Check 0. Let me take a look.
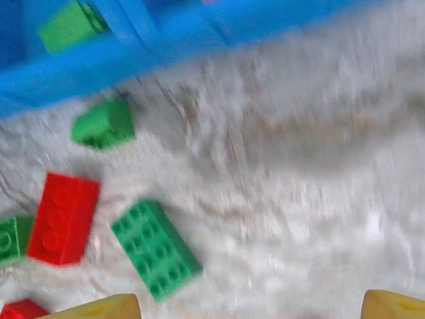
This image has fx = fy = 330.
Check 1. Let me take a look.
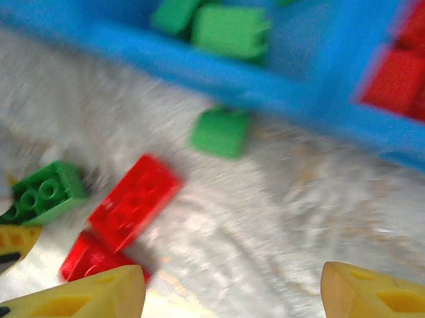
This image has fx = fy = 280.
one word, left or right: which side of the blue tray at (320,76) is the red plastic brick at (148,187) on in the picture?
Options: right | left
left
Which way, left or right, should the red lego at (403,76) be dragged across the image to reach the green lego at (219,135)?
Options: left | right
left
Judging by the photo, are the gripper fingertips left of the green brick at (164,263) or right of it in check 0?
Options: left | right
right
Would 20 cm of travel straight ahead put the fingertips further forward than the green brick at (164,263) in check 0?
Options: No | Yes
Yes
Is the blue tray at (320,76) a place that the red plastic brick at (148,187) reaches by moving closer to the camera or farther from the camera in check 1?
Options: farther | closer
closer
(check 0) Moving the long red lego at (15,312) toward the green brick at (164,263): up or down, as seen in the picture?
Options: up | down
up
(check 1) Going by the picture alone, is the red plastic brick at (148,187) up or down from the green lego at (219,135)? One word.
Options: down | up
down
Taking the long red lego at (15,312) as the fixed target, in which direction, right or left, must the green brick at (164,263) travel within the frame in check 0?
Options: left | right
left
